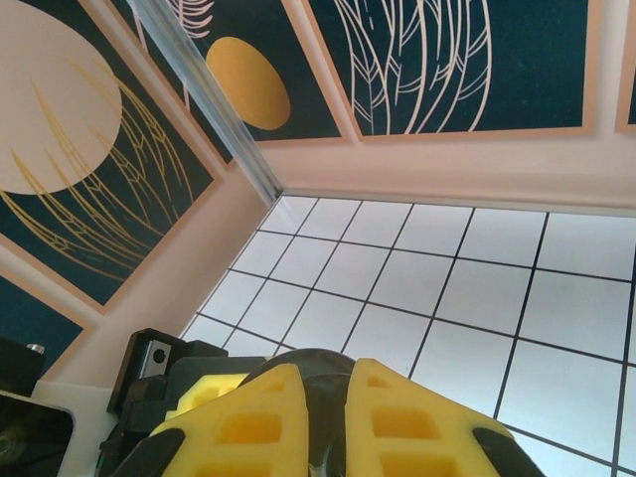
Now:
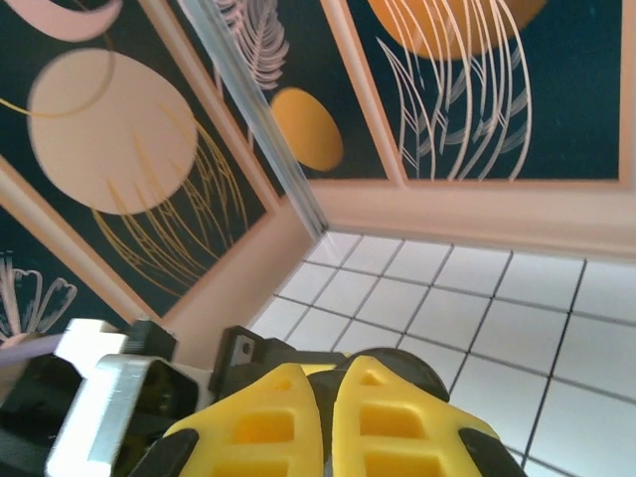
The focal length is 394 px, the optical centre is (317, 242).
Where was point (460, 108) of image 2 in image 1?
[415, 52]
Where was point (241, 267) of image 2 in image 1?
[190, 242]
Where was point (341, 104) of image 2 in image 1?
[283, 53]
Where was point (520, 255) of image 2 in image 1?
[482, 211]
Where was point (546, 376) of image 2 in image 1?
[511, 336]
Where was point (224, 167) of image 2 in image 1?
[158, 132]
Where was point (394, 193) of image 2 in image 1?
[349, 151]
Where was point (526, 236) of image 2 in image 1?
[487, 190]
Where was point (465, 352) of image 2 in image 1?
[429, 317]
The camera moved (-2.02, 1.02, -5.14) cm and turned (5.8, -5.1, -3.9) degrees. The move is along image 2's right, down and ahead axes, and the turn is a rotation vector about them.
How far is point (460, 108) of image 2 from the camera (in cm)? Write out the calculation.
Same point in image 1: (415, 52)
Lens distortion: small
Without the rotation = (415, 52) rotated by (-5.8, 5.1, 3.9) degrees = (460, 103)
Shift in y = 103 - 108 = -5 px, too small to triangulate
Depth by eye: about 55.5 cm
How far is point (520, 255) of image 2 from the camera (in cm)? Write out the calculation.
Same point in image 1: (482, 211)
Lens distortion: small
Without the rotation = (482, 211) rotated by (-5.8, 5.1, 3.9) degrees = (525, 263)
Shift in y = 263 - 255 = 8 px, too small to triangulate
Depth by eye: about 61.8 cm
